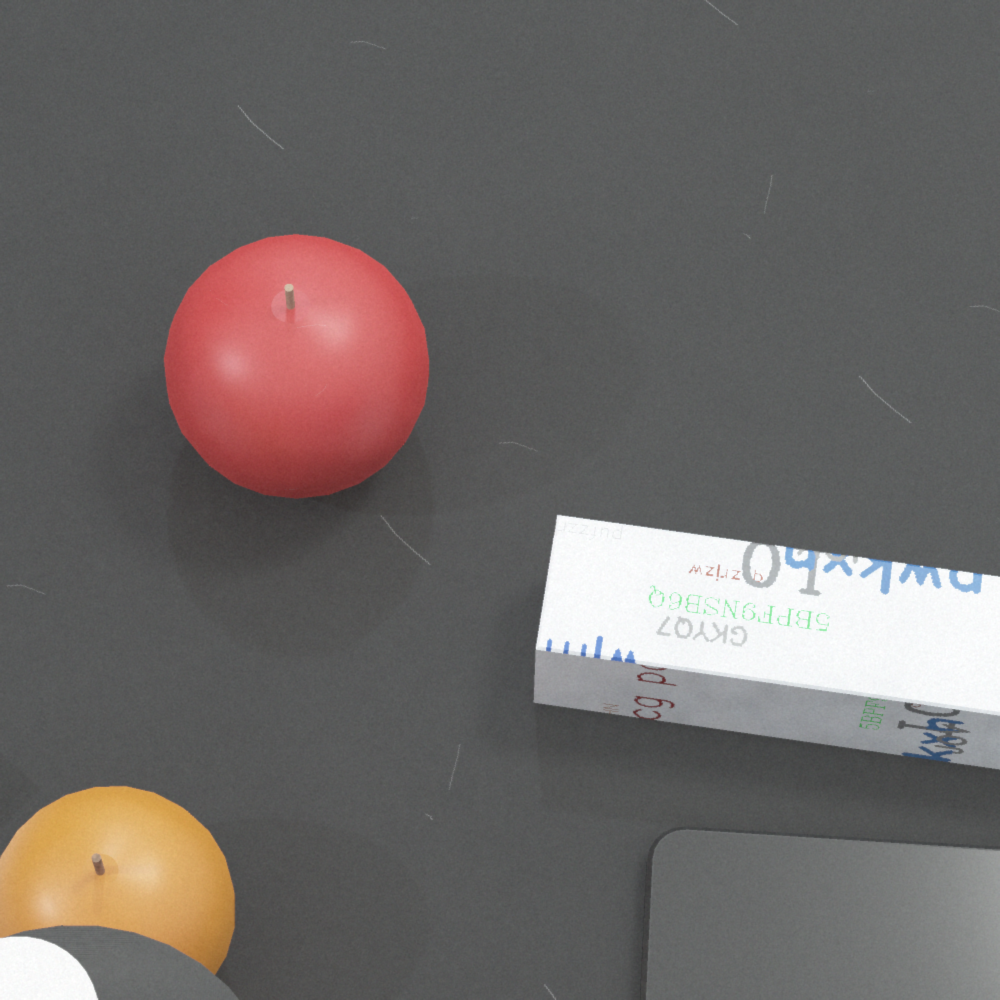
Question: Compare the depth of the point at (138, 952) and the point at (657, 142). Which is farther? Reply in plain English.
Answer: The more distant is the point at (657, 142).

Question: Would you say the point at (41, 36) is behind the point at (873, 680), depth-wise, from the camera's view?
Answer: Yes

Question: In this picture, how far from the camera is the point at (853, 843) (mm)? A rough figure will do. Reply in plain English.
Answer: It's 901 millimeters away.

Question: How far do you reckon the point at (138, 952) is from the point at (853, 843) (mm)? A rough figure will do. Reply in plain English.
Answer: Straight line: 315 millimeters.

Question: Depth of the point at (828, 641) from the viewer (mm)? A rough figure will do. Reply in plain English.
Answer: That's 894 millimeters.

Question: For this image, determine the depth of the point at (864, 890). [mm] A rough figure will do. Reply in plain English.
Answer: Around 895 millimeters.

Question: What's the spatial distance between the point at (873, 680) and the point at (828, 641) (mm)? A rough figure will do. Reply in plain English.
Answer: Best guess: 17 millimeters.

